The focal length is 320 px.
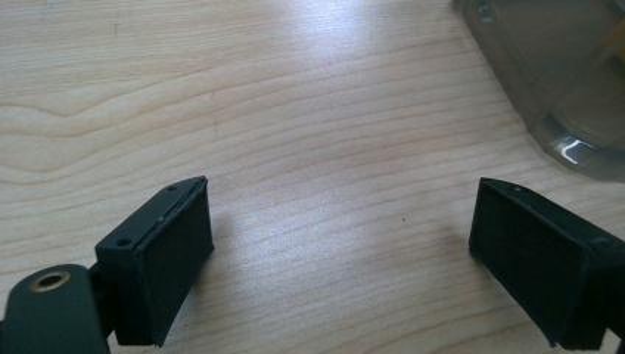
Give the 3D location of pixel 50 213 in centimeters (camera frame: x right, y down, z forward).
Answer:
(-8.6, 1.2, 10.5)

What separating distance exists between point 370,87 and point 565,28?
100 millimetres

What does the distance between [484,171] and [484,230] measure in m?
0.036

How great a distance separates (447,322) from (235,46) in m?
0.133

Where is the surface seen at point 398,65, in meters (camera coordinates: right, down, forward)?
(0.037, -0.048, 0.136)

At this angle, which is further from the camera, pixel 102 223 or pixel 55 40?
pixel 55 40

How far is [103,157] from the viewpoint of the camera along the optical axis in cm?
11.5

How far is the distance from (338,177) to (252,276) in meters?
0.043

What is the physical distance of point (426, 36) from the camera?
145 millimetres

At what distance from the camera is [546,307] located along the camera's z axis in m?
0.066

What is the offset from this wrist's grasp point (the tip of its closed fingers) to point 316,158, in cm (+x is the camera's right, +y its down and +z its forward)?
(-0.8, -1.4, 0.2)

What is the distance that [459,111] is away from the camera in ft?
0.412

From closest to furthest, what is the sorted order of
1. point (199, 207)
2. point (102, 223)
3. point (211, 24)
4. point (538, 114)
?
point (199, 207) < point (102, 223) < point (538, 114) < point (211, 24)

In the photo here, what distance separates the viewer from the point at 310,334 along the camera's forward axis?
0.291 feet

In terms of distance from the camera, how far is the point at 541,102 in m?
0.126

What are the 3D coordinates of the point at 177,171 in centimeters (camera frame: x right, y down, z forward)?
(-4.7, -0.2, 11.2)

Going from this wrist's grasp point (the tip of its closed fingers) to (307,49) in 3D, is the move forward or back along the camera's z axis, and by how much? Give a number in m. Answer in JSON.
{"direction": "forward", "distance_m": 0.027}

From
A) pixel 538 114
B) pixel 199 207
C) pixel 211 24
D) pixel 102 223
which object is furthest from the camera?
pixel 211 24

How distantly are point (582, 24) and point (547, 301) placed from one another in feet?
0.487

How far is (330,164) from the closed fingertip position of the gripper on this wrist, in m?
0.012

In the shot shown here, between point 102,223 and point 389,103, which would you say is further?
point 389,103

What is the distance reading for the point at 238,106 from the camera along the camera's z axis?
0.126m

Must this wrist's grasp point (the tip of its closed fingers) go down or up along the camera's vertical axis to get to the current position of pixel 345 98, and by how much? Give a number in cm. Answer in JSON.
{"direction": "up", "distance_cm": 3.9}

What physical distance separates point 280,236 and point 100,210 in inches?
2.39

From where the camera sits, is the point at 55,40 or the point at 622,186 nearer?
the point at 622,186

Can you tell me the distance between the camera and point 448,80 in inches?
5.23

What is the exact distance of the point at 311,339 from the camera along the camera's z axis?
88mm
